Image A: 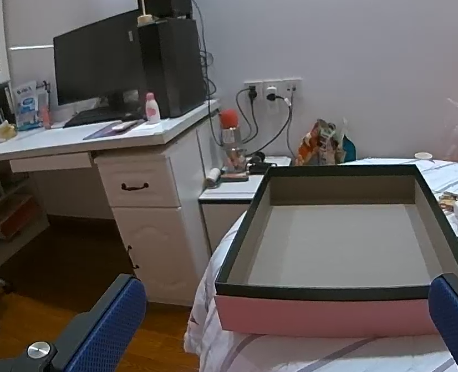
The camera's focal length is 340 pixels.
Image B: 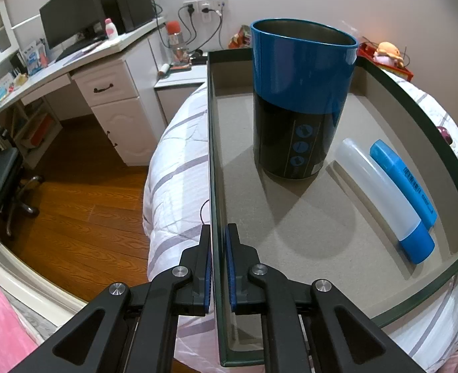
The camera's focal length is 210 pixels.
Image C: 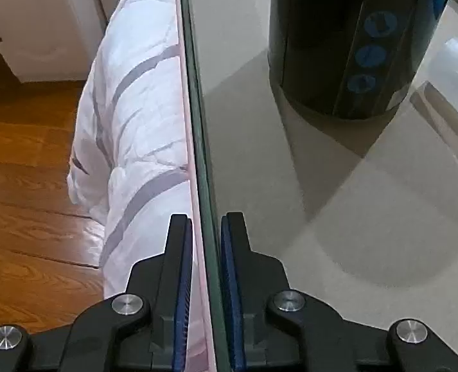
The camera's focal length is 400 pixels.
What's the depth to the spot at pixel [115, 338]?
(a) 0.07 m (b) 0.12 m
(a)
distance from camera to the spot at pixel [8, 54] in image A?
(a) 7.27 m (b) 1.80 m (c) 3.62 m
(b)
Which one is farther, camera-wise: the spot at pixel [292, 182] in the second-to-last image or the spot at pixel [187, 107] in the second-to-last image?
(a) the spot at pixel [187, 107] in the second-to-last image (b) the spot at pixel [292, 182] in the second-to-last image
(a)
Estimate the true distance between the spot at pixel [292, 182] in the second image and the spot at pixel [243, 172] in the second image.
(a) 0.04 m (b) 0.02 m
(a)
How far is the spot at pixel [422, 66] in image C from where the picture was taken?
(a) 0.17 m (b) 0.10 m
(a)
